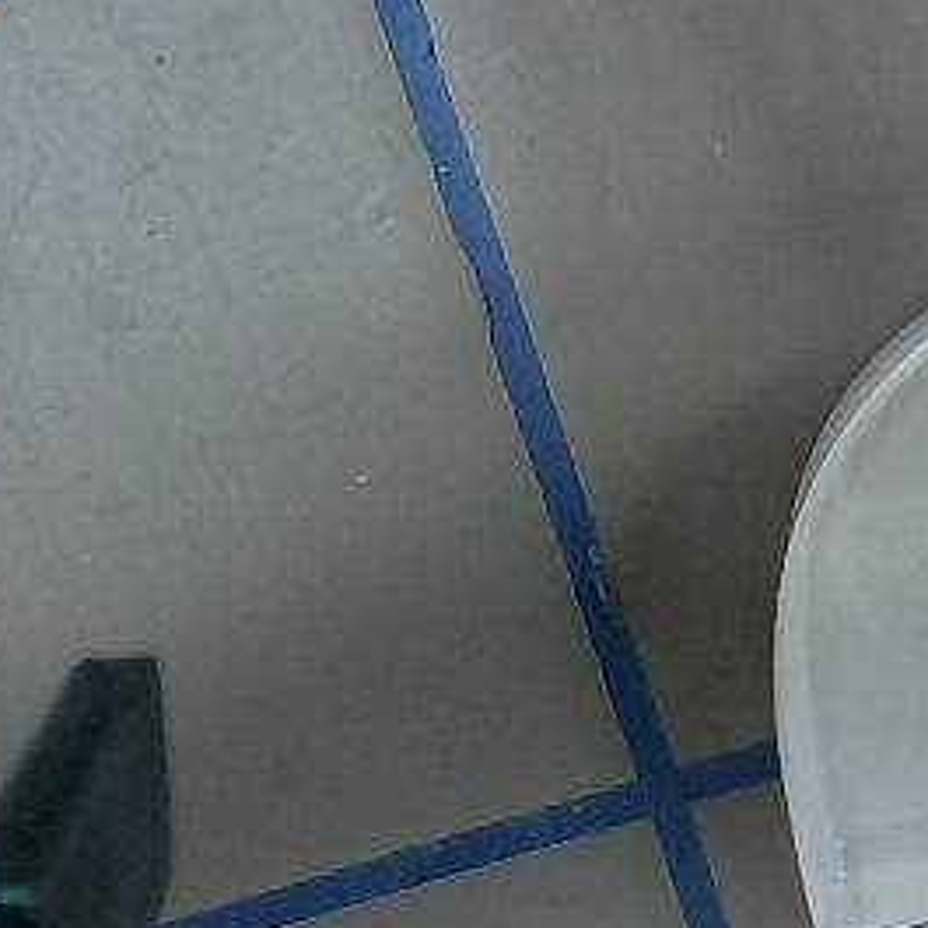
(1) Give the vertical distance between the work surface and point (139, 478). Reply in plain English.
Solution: Its height is 0.000 metres.
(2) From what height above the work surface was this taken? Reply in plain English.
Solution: It's 0.384 metres up.
